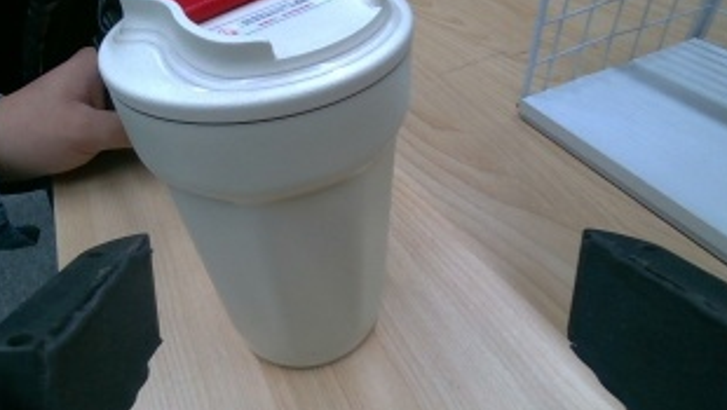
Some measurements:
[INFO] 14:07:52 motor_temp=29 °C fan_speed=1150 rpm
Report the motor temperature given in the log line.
29 °C
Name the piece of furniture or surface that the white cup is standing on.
a wooden tabletop
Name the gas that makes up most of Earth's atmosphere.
nitrogen
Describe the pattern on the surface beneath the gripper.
light wood grain
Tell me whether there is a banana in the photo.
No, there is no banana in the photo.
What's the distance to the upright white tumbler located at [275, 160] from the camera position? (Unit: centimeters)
12.9 centimeters
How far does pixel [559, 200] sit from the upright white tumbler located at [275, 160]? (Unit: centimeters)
20.7 centimeters
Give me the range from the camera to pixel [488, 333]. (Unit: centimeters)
22.9 centimeters
